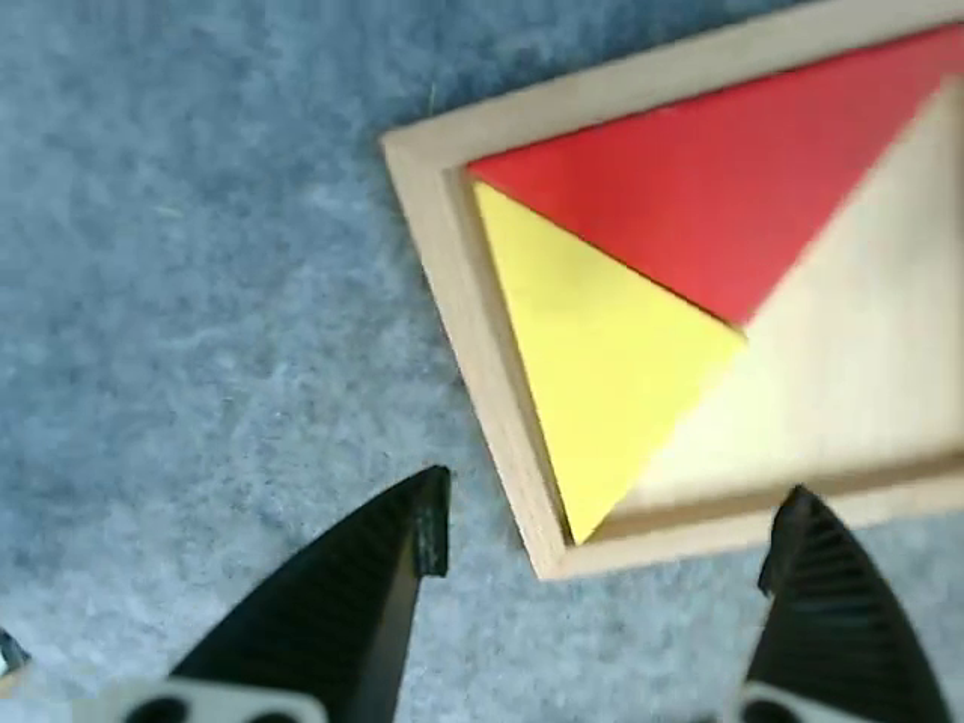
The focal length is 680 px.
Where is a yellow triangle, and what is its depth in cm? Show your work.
Pixel: (603, 347)
Edges: (523, 363), (704, 312)
Apparent span = √((704 - 523)² + (363 - 312)²) = 188 px
Actual span ≈ 4.1 cm
Distance from the camera = focal length × actual span / apparent span = 680 × 4.1 / 188 = 14.8 cm
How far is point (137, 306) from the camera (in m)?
0.162
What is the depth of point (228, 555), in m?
0.195
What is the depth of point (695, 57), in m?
0.123
